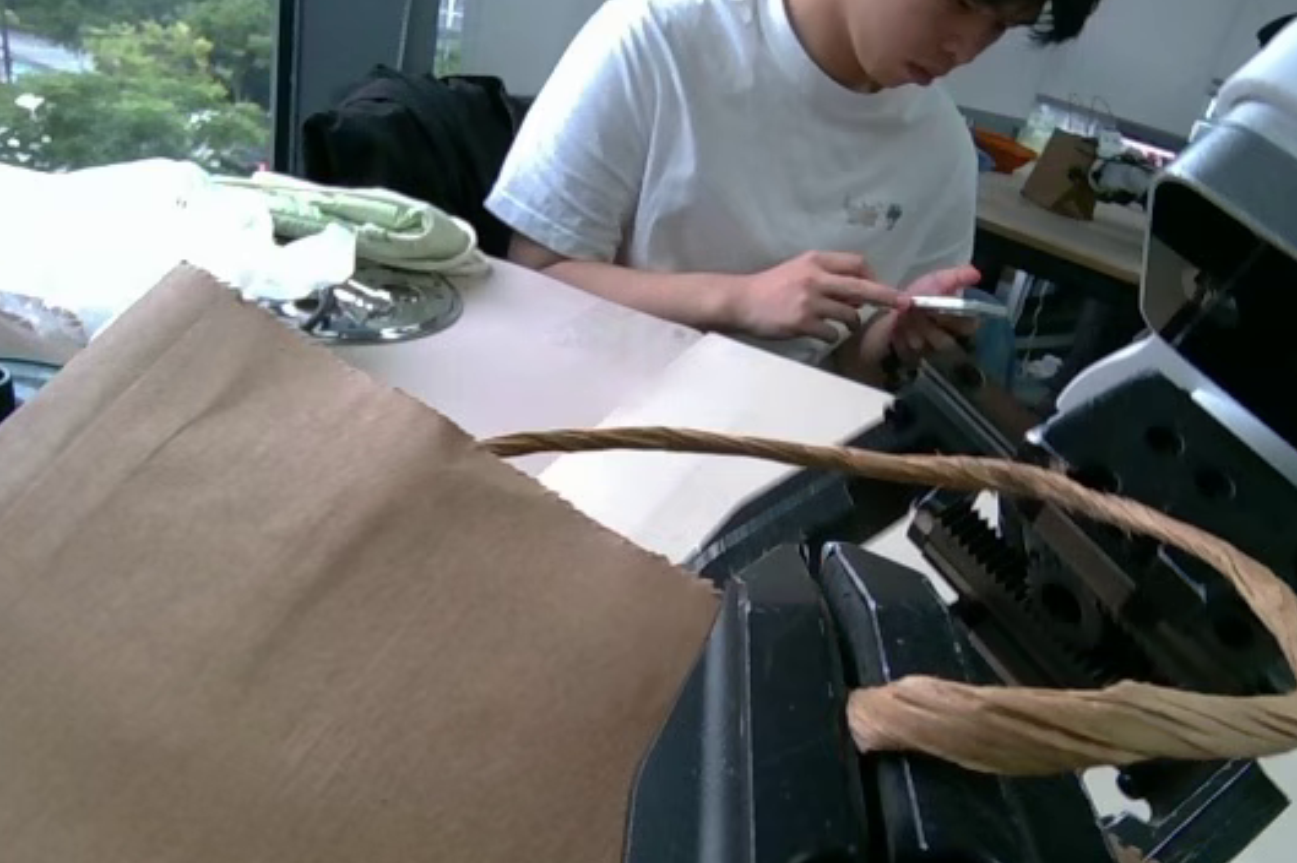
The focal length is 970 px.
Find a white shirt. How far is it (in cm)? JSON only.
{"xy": [687, 143], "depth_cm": 86.3}
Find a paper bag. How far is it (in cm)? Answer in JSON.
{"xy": [312, 695], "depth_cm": 10.2}
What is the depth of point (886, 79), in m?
0.846
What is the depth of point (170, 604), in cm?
11.1
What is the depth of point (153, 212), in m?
0.544
